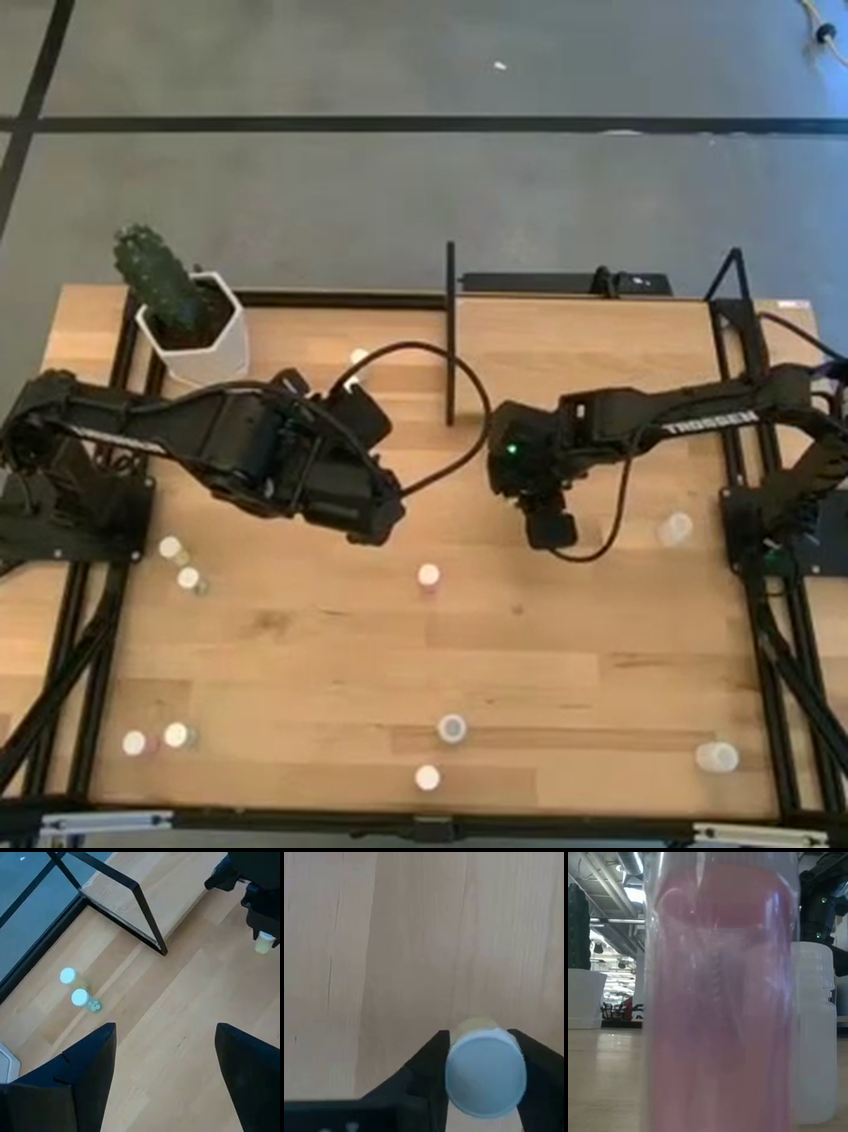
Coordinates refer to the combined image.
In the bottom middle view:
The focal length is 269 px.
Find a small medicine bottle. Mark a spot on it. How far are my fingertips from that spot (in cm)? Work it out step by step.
Where the fingertips would meet: pixel (482, 1045), depth ~ 10.9 cm
Small medicine bottle: pixel (485, 1075), depth ~ 7.8 cm
Ahead = object depth - fingertip depth = 7.8 - 10.9 = -3.1 cm
Right of the fingertips ~ -0.2 cm
Down from the fingertips ~ 0.4 cm
Straight-line distance = sqrt(ahead**2 + right**2 + down**2) = sqrt((-3.1)**2 + (-0.2)**2 + 0.4**2) = 3.1 cm
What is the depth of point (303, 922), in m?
0.14
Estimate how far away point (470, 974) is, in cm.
14.3
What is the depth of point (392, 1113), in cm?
3.5
